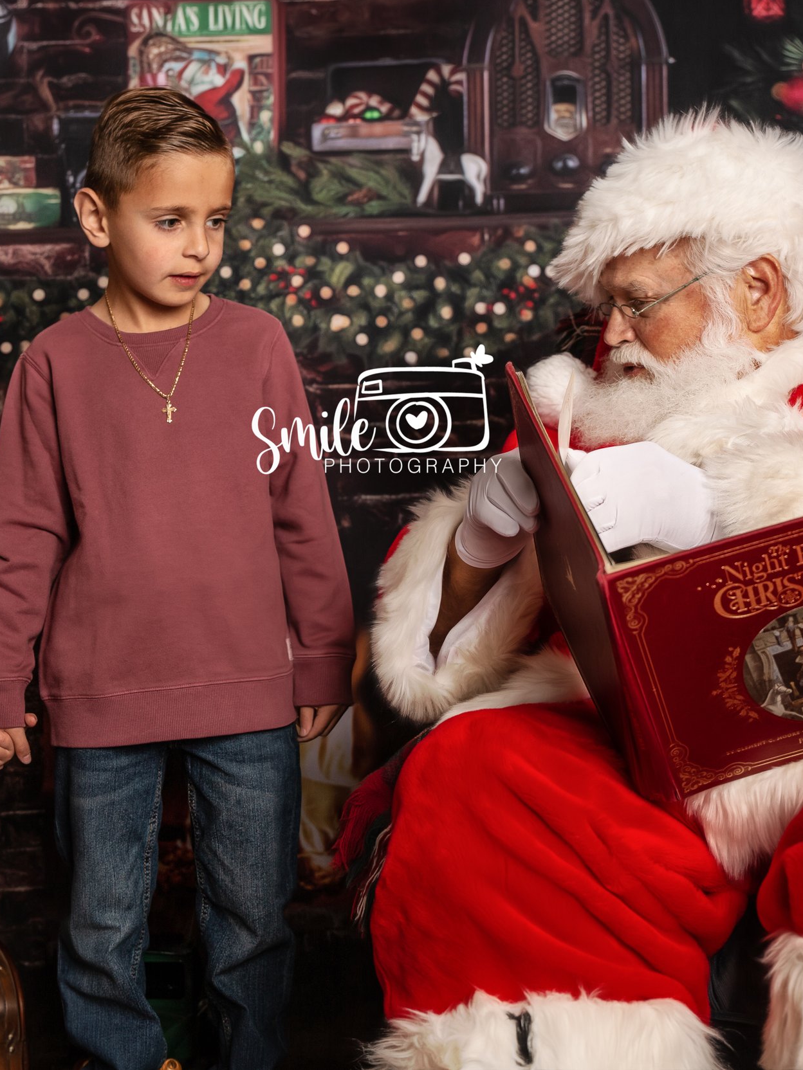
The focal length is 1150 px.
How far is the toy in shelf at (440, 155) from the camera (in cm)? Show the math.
Endpoints: (424, 76), (427, 204)
Real size ≈ 27.2 cm
Size in the image = √((427 - 424)² + (204 - 76)²) = 128 px
Depth = focal length × real size / size in the image = 1150 × 27.2 / 128 = 244.4 cm
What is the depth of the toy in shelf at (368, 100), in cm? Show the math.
Endpoints: (315, 116), (428, 116)
Real size ≈ 24.0 cm
Size in the image = 428 - 315 = 113 px
Depth = focal length × real size / size in the image = 1150 × 24.0 / 113 = 244.2 cm
